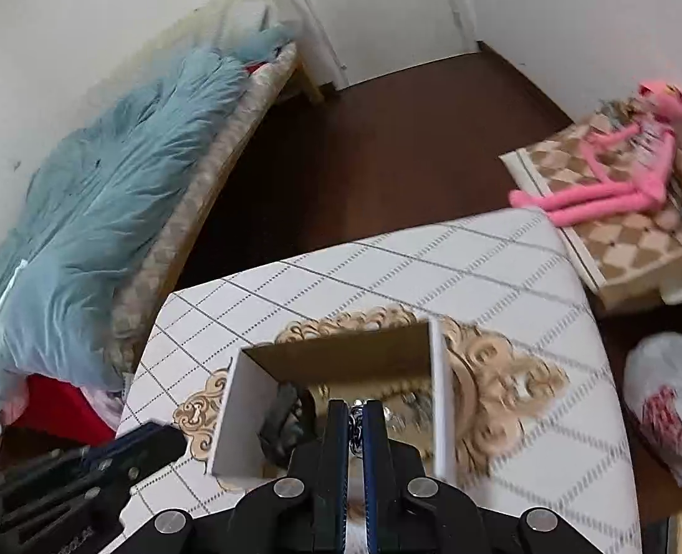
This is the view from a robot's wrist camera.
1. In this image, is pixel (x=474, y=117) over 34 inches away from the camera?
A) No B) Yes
B
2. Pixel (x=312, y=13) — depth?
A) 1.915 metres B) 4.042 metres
A
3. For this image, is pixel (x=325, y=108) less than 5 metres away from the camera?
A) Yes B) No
A
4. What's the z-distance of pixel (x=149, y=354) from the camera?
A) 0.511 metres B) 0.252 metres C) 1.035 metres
A
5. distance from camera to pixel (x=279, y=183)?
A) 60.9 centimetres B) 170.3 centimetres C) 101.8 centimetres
B
